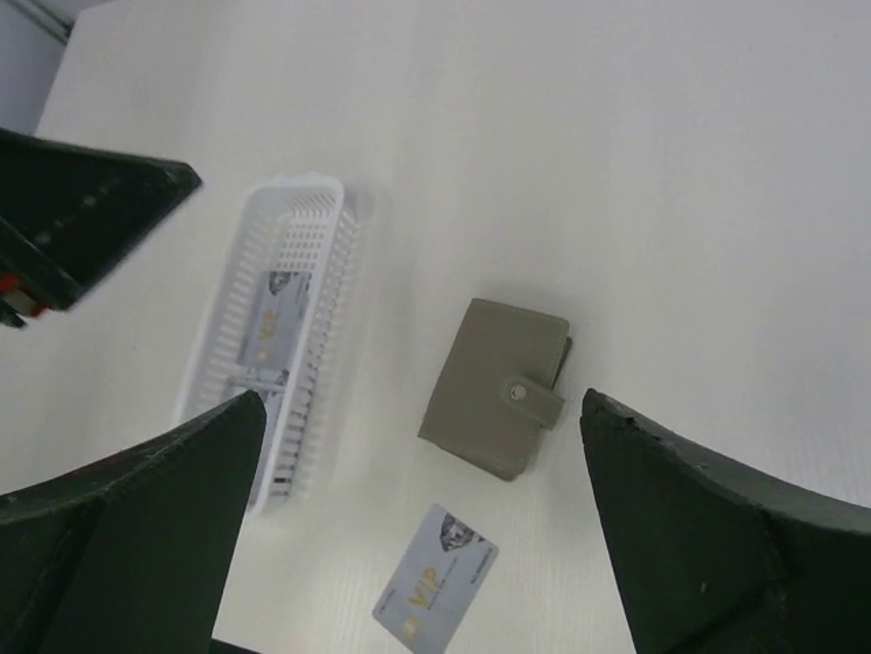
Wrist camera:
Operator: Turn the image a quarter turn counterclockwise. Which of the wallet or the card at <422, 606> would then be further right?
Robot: the card
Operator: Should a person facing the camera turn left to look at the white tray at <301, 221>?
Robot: no
